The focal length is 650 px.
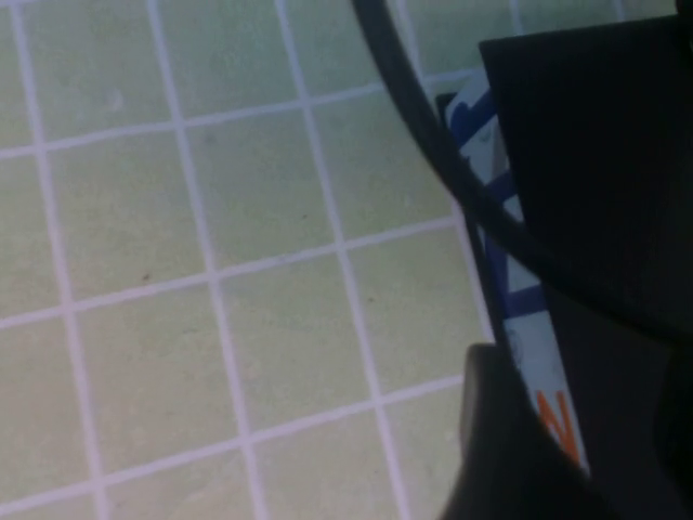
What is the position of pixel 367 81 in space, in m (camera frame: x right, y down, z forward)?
(0.008, -0.063, 0.217)

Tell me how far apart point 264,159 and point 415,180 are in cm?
4.9

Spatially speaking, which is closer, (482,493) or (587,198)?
(482,493)

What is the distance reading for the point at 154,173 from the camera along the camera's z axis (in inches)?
7.81

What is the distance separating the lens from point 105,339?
186 mm

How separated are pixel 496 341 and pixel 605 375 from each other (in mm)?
42

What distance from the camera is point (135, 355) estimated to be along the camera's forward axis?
187mm

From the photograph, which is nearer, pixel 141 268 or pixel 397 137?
pixel 141 268

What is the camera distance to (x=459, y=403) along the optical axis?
0.201 metres

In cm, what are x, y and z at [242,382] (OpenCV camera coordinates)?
(-3.0, 3.2, 19.0)

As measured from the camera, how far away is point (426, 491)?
19.4 cm

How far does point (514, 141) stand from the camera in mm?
177

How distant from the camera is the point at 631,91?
0.607ft

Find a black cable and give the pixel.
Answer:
(433,142)

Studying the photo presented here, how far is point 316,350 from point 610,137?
10.2cm

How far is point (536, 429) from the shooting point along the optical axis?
0.084m

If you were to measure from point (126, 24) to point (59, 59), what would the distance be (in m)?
0.023

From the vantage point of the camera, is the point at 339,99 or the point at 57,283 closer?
the point at 57,283
